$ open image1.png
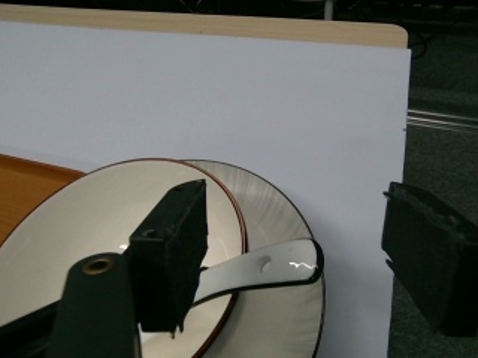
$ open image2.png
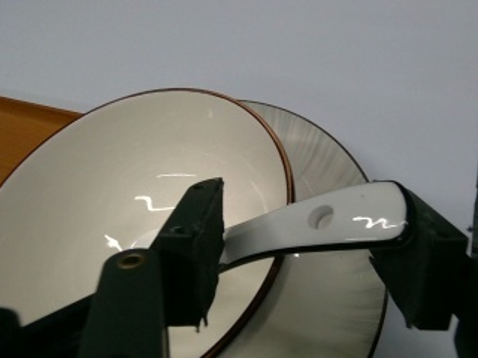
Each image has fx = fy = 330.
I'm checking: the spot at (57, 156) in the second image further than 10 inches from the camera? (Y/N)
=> N
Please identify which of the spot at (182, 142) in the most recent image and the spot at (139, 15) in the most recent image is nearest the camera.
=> The spot at (182, 142) in the most recent image
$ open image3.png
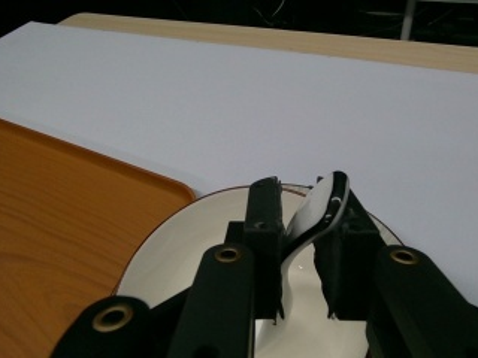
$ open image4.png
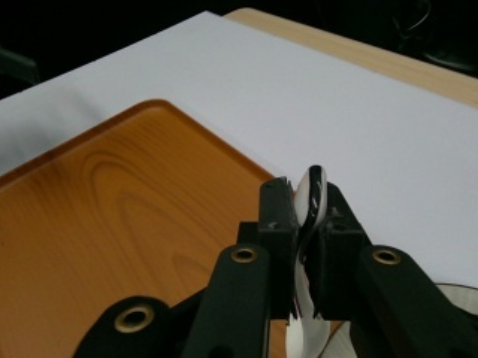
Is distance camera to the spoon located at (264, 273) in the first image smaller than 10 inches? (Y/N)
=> Y
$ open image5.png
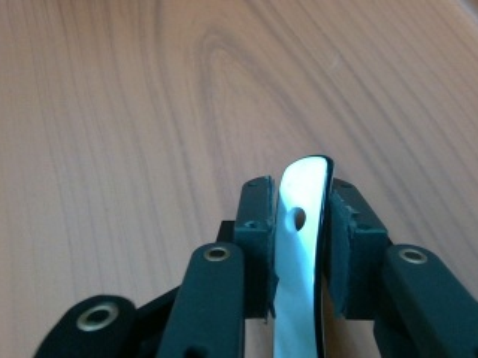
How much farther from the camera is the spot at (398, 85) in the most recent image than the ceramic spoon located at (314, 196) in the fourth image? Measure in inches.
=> 2 inches
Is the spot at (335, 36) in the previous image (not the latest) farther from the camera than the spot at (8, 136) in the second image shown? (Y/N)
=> Y
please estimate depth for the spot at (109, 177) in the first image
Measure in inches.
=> 7 inches
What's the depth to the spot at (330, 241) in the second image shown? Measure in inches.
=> 4 inches
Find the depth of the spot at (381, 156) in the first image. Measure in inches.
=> 10 inches
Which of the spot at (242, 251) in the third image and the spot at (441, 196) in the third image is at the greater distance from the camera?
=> The spot at (441, 196) in the third image
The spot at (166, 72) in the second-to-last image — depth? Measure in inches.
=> 21 inches
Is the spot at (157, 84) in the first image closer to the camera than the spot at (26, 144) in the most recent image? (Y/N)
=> N
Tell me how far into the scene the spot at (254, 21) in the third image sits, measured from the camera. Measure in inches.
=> 62 inches
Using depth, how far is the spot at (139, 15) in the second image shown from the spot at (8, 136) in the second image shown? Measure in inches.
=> 7 inches
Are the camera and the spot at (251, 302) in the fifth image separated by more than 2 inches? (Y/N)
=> Y
